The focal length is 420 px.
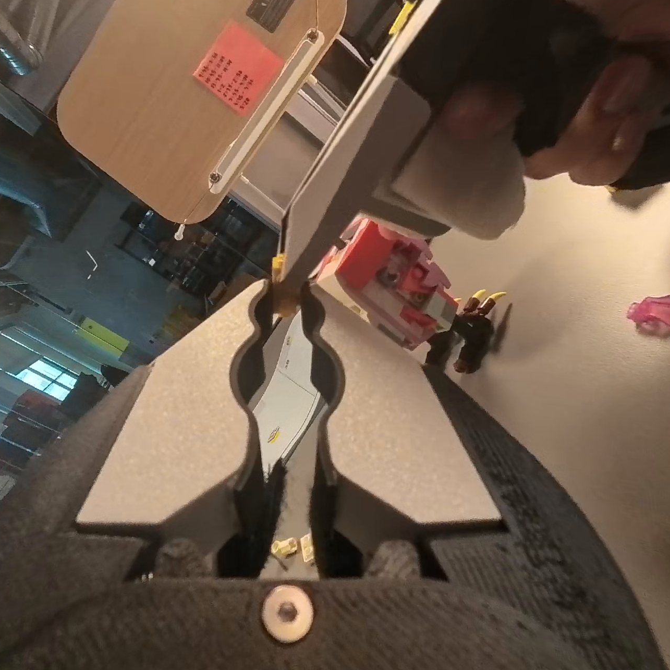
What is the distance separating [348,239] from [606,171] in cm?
10.0

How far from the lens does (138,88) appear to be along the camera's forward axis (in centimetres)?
48.0

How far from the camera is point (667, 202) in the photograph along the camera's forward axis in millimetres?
191

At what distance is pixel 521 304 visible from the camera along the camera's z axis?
22.2 centimetres

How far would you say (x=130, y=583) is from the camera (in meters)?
0.051

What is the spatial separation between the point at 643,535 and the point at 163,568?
135 millimetres

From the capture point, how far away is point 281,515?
0.278 meters

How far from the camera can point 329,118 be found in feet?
13.268

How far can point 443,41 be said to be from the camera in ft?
0.332

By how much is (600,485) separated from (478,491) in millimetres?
100

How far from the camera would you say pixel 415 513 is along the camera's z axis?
0.068 meters

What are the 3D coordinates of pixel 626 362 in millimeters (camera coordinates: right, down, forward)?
(103, 10, 164)

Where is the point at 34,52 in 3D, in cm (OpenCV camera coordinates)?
(-213.8, -199.6, 270.7)

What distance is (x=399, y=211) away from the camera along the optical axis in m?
0.164

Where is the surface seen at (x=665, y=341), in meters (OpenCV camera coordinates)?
(0.112, 0.002, 0.158)
